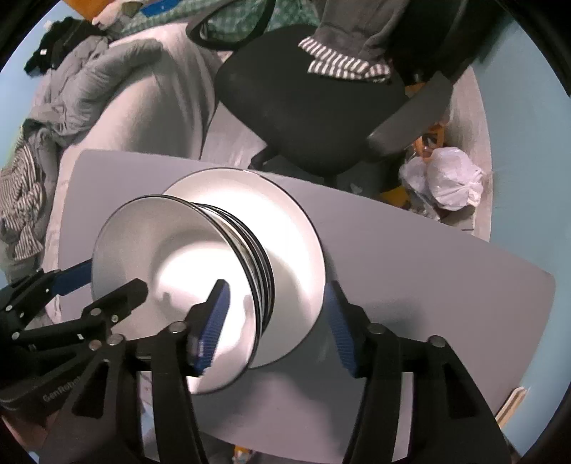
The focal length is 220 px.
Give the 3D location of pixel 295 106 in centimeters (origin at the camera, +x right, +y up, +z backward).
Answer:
(4.3, 28.3, -44.2)

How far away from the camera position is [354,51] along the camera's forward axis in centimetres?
39.0

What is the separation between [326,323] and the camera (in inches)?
7.97

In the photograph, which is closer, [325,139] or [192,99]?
[325,139]

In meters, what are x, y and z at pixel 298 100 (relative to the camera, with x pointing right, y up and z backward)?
(0.050, 0.299, -0.441)

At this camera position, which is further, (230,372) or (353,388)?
(353,388)

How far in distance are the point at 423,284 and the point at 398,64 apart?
0.944 metres

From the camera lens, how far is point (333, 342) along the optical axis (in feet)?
0.656

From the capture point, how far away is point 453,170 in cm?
47.2

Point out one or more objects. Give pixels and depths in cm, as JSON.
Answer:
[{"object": "black office chair", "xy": [314, 107], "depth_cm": 43.4}, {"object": "grey table", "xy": [428, 286], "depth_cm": 18.7}, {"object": "large white plate", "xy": [289, 221], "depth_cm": 16.5}, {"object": "white plastic bag", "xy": [450, 178], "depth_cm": 47.7}]

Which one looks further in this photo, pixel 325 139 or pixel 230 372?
pixel 325 139

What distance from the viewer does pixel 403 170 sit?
61.2 cm

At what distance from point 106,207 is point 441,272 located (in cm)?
43.5

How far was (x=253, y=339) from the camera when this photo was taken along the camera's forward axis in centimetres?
9.2

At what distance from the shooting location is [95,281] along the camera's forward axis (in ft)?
0.337

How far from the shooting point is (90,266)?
0.132 metres

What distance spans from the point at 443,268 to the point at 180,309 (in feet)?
0.832

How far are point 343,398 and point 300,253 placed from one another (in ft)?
0.632
